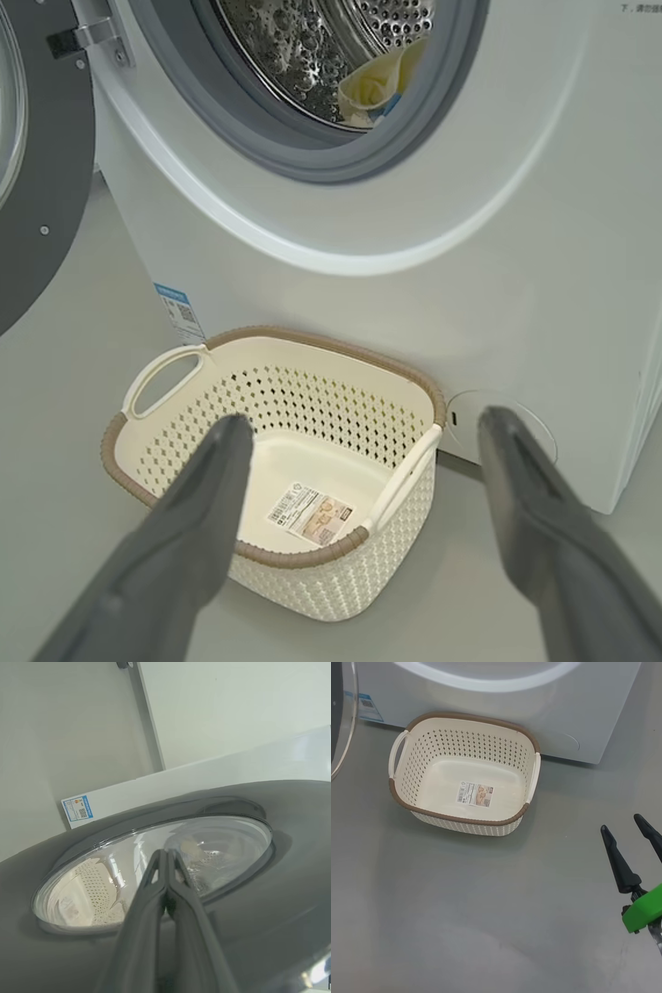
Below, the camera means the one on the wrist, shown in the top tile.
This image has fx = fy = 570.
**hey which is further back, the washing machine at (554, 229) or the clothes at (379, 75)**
The clothes.

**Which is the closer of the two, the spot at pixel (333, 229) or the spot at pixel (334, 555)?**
The spot at pixel (334, 555).

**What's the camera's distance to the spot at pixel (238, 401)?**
659mm.

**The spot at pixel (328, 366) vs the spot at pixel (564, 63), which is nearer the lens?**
The spot at pixel (564, 63).

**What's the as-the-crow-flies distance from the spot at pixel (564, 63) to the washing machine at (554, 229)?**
96mm.

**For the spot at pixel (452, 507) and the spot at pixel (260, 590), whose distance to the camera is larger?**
The spot at pixel (452, 507).

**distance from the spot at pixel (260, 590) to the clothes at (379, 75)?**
500mm.

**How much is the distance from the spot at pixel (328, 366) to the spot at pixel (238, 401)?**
128mm.

